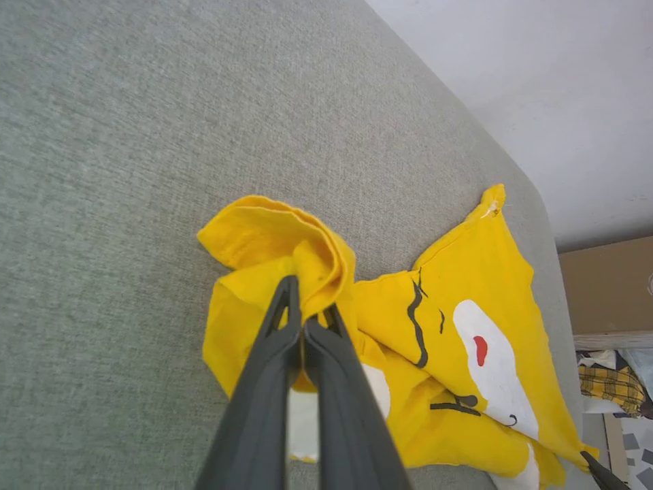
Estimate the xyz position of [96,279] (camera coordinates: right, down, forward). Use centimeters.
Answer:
(-8.4, 1.3, 12.0)

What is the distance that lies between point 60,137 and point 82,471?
12.1cm

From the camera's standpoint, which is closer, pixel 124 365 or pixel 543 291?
pixel 124 365

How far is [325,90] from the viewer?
0.22 meters

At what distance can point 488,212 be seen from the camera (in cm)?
33.7

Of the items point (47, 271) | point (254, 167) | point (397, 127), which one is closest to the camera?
point (47, 271)

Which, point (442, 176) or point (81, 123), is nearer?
point (81, 123)

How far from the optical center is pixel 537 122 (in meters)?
0.65

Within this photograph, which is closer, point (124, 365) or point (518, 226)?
point (124, 365)

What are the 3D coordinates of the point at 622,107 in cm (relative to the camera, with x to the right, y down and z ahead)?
(53.1, -24.6, 59.3)

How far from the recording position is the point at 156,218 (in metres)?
0.14

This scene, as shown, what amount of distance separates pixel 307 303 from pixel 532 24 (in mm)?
594

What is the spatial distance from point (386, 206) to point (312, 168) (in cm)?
6.6

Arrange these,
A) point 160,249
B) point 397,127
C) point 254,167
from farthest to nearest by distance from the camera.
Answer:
point 397,127 > point 254,167 > point 160,249

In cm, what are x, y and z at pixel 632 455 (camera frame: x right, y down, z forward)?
(113.7, 78.5, 123.9)

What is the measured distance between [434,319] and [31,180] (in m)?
0.22

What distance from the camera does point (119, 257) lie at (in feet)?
0.41

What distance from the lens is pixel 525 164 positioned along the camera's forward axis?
0.77 m

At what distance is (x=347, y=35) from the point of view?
270 millimetres

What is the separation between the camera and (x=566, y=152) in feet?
2.35

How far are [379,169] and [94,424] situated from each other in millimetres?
211

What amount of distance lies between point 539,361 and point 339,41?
1.164 feet

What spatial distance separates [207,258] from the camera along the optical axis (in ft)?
0.48
